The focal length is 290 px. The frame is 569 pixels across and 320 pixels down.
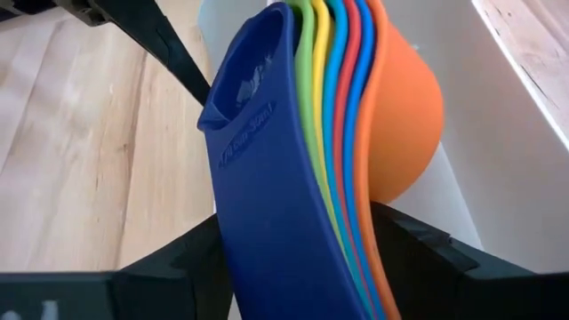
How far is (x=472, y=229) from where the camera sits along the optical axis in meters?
0.15

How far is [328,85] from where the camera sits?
0.247 ft

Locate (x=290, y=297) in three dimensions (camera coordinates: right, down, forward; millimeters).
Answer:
(2, 31, 65)

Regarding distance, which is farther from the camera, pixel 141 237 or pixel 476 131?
pixel 141 237

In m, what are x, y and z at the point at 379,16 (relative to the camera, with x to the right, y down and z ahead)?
(0.029, -0.043, 0.084)

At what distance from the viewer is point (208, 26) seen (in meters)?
0.26

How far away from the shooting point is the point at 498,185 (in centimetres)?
15.3

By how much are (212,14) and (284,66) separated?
0.765 ft

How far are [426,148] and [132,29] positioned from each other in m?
0.13

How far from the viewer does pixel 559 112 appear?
0.16 m

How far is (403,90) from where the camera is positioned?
8.7 cm

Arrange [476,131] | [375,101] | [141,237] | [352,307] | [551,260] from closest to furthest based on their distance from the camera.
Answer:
[352,307], [375,101], [551,260], [476,131], [141,237]

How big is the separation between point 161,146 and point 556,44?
0.27m

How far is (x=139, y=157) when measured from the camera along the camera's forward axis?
0.22 meters

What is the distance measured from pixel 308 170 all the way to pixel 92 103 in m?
0.27

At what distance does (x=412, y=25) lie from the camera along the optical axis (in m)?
0.21

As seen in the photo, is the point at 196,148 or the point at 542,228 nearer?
the point at 542,228

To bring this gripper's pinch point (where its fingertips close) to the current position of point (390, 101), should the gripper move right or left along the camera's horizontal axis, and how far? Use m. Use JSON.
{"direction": "right", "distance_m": 0.022}

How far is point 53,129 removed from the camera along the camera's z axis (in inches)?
9.91

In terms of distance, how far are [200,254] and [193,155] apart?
0.15m

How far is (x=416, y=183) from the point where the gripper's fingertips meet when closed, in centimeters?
8.7

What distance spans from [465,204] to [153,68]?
0.26m

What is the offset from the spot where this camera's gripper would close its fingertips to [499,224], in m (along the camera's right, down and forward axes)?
(0.101, 0.013, 0.036)

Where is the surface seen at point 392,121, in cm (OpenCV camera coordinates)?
(3.4, -1.3, 8.7)

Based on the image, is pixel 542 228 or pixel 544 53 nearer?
pixel 542 228

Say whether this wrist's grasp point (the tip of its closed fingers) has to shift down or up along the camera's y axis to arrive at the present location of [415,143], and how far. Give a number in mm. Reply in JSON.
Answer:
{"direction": "up", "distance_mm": 25}

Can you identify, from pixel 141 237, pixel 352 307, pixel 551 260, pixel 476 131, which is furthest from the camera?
pixel 141 237
